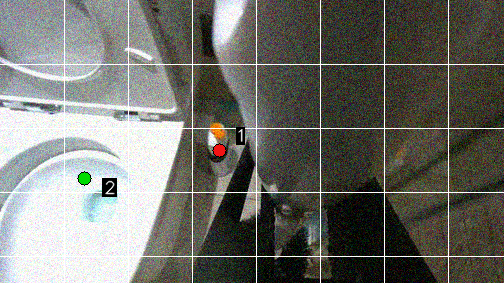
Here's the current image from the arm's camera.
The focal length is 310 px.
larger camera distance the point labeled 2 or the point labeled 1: the point labeled 1
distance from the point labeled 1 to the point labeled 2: 34 cm
